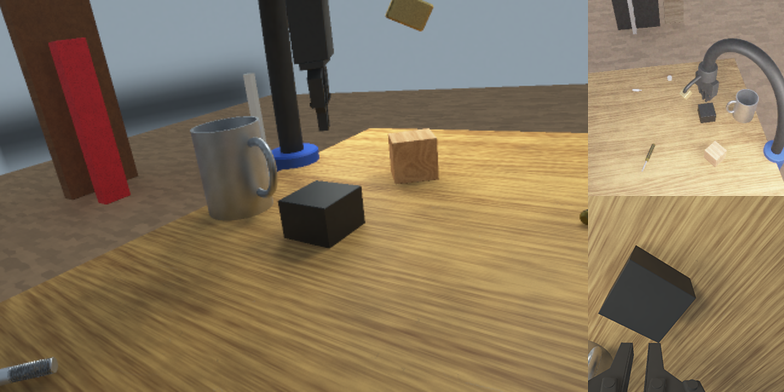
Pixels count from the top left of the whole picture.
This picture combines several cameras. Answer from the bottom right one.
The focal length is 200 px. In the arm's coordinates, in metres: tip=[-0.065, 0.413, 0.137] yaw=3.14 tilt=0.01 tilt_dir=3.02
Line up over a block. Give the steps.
Block: pixel (648, 296)
Going straight down, the gripper lands at: (648, 292)
Offset right in the image ~ 0.000 m
Offset up in the image ~ -0.004 m
Image right, in the arm's axes = (cos(yaw), sin(yaw)) = (cos(3.14), sin(3.14)) = (-1.000, 0.002)
Image up, in the arm's axes = (-sin(yaw), cos(yaw)) = (-0.002, -1.000)
Move = offset right * image right + offset up * image up = 0.000 * (-1.000, 0.002) + (-0.004) * (-0.002, -1.000) = (0.000, 0.004) m
New position = tip + move = (-0.065, 0.413) + (0.000, 0.004) = (-0.065, 0.417) m
Length of the move = sqrt(0.000**2 + 0.004**2) = 0.004 m
Lined up already (within 0.02 m)? 0.004 < 0.02, so yes
